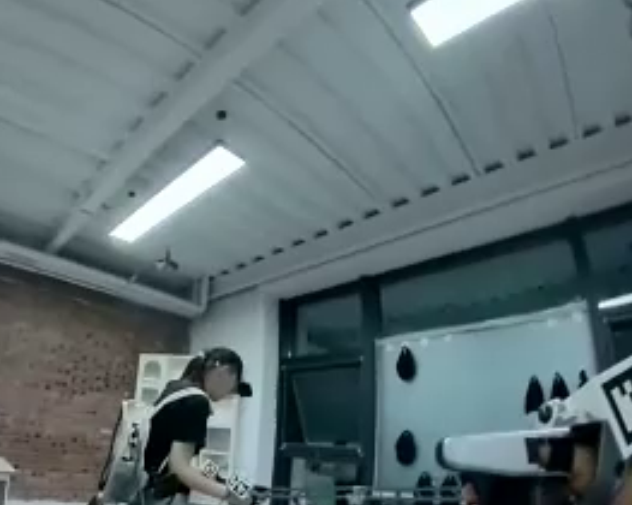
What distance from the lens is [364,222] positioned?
3.330 meters

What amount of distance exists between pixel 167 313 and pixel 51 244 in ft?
5.522

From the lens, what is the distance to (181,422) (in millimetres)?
1233

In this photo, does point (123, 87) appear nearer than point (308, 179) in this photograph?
Yes

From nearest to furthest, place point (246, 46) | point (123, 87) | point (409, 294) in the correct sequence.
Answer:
point (246, 46), point (123, 87), point (409, 294)

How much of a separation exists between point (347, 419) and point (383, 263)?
1429 mm

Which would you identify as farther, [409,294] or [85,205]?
[409,294]

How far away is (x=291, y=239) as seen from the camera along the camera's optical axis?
3.553 meters

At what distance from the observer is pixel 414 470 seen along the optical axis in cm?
274.4

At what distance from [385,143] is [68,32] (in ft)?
6.403

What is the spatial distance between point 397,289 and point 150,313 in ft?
8.599

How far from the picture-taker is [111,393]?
3.056 metres

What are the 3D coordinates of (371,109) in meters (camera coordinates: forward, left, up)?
(2.281, -0.352, 0.831)

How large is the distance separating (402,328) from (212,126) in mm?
2304

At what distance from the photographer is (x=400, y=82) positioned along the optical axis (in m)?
2.131

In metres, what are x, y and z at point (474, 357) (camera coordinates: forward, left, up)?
(2.937, -1.269, -0.748)

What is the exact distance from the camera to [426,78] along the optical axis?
2119 mm

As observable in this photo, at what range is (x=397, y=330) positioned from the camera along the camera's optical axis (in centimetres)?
339.4

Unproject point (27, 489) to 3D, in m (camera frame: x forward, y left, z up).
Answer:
(1.991, 2.336, -2.061)

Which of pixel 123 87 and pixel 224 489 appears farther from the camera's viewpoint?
pixel 123 87

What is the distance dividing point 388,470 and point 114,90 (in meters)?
3.348

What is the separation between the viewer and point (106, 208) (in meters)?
2.681

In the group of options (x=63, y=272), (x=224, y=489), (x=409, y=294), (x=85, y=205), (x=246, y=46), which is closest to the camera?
(x=224, y=489)
